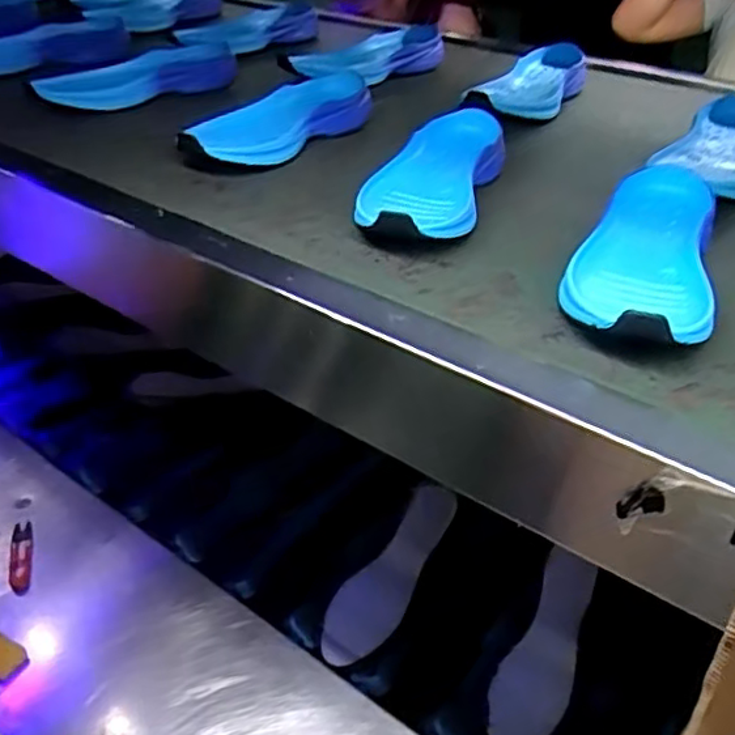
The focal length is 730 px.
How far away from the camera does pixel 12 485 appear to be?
0.956 metres

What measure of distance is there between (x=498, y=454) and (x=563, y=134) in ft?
1.332

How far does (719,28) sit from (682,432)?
4.404 feet

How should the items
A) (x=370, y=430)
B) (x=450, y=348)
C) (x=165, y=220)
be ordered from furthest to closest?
(x=370, y=430) → (x=165, y=220) → (x=450, y=348)

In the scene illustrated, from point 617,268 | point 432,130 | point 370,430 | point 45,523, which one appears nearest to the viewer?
point 617,268

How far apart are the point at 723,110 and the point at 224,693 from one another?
78.3 cm

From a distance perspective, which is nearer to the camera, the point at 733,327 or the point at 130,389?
the point at 733,327

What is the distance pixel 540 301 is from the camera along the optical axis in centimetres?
50.3

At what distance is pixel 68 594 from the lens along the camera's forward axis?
2.676ft

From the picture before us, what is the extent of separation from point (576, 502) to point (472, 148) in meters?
0.482

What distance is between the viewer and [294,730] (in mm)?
684

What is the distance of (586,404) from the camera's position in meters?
0.409

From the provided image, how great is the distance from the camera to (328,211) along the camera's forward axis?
0.613 meters

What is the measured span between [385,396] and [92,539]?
403mm

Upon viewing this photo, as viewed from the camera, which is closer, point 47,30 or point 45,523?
point 45,523

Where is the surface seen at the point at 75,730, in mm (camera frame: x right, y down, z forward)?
(-275, 341, 687)

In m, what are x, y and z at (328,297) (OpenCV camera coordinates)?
(-0.026, -0.047, 0.488)

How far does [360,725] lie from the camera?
69.0cm

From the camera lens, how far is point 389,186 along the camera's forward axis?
619 millimetres

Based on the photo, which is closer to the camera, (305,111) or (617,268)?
(617,268)

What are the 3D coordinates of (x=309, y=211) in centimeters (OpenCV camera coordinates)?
(-4.9, -13.2, 61.8)

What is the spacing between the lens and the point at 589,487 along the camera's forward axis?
0.913 meters

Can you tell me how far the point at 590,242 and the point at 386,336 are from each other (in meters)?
0.179
